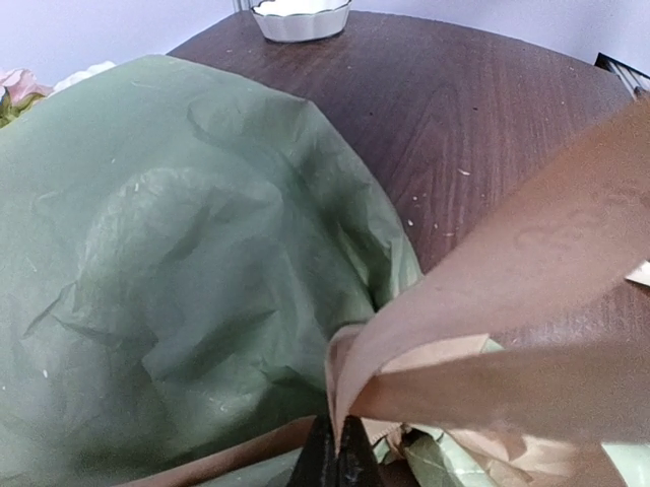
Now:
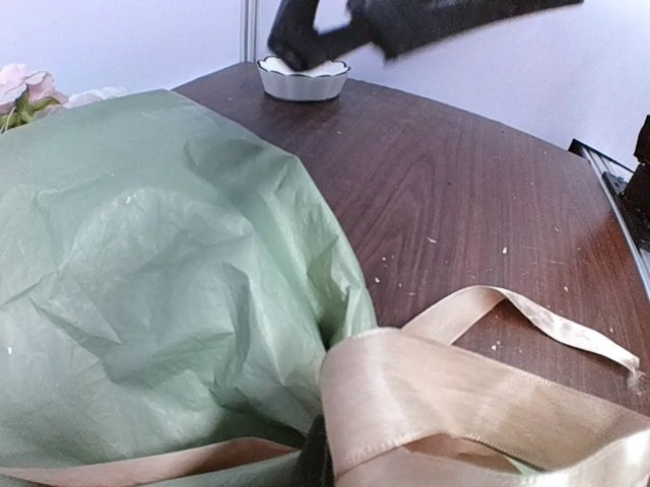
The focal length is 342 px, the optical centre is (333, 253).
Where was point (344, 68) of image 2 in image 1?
[345, 2]
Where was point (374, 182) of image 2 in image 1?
[394, 115]
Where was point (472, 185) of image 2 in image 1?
[500, 108]
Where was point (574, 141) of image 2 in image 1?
[600, 55]
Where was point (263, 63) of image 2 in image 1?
[258, 9]
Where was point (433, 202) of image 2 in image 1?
[460, 130]
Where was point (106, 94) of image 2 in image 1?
[92, 73]
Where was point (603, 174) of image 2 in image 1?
[635, 89]
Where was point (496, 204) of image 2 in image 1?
[527, 127]
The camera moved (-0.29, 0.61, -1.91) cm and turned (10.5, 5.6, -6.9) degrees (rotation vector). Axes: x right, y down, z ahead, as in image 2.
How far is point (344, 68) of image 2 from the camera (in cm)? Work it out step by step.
In image 1: (345, 2)
Lens distortion: too large to triangulate
Depth ≈ 47.8 cm
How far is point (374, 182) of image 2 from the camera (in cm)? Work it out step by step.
In image 1: (394, 115)
Lens distortion: too large to triangulate
Depth ≈ 31.7 cm
